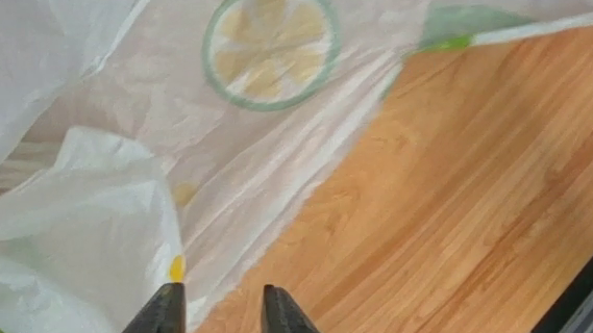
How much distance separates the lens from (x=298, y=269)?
14.95 inches

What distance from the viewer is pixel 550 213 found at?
1.651 ft

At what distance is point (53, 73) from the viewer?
0.650 feet

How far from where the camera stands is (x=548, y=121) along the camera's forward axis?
510 millimetres

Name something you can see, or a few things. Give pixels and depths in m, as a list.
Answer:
- bag (20,39): 0.192 m

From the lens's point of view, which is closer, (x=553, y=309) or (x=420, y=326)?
(x=420, y=326)

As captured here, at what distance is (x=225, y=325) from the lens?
35.2cm

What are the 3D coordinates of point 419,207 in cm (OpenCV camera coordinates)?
(7.6, 2.7, 43.4)

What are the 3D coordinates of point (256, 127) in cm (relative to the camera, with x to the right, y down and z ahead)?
(-2.0, -1.9, 33.1)

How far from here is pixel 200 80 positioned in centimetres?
33.1

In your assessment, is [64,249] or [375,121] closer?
[64,249]

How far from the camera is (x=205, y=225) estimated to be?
0.307 m

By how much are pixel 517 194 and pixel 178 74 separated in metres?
0.269

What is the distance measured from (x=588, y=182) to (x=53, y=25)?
0.446 meters

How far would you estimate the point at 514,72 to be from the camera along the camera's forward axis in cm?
49.2

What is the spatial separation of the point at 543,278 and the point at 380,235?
0.498 feet

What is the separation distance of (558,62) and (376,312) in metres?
0.242

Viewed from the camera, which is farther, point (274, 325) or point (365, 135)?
point (365, 135)
